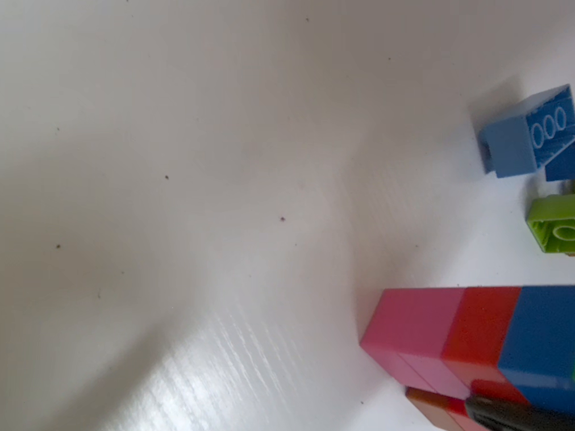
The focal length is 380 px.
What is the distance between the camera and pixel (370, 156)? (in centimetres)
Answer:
About 20.1 cm.
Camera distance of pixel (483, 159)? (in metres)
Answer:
About 0.268 m.
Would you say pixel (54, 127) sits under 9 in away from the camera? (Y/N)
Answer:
Y.
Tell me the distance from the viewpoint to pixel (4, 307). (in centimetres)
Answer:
About 9.2 cm.
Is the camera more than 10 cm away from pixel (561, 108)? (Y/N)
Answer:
Y.
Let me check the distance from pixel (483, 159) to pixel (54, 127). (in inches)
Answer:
About 9.6 in.
